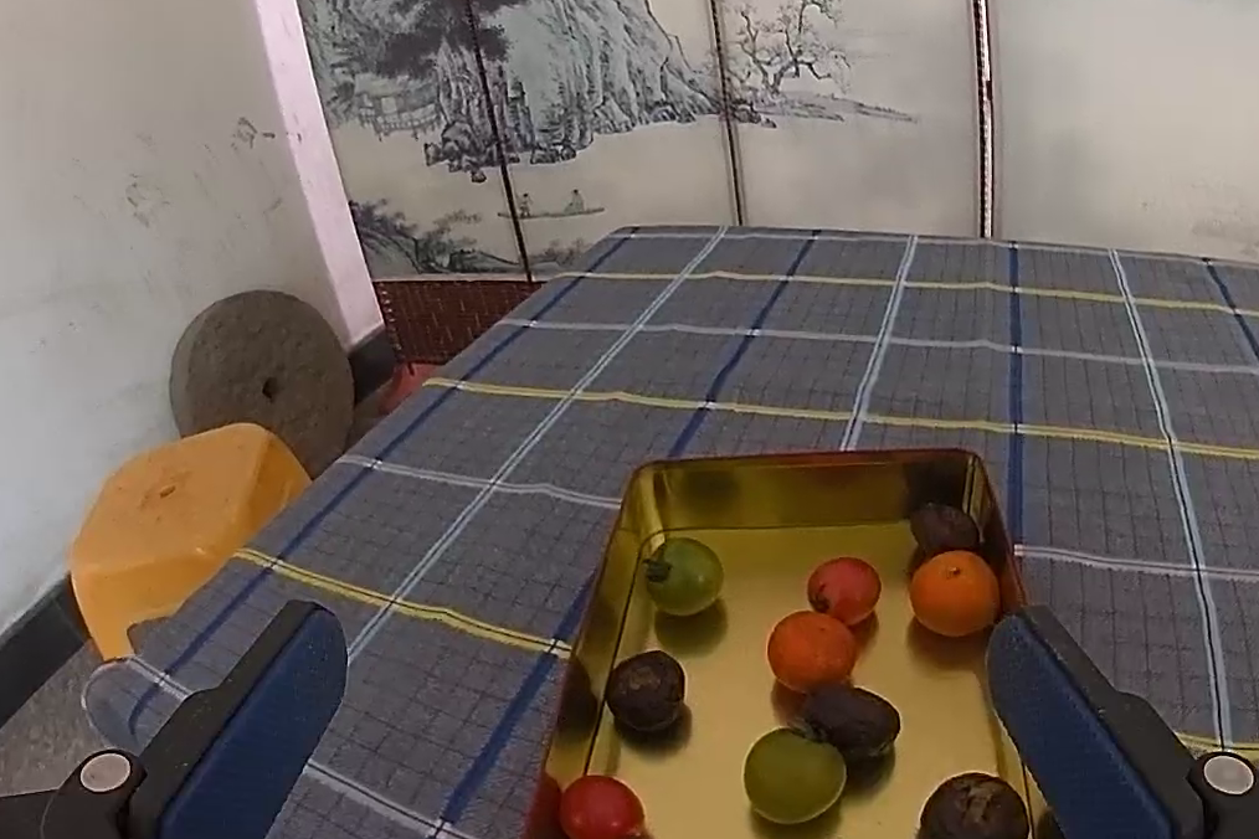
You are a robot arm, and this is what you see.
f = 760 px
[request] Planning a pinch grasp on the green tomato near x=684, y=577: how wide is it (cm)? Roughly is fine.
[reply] Around 4 cm.
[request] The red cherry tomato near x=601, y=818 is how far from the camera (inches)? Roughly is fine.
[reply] Around 9 in.
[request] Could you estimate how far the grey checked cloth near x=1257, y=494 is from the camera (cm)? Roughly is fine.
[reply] Around 34 cm.
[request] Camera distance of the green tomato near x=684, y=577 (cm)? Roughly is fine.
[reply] Around 34 cm.
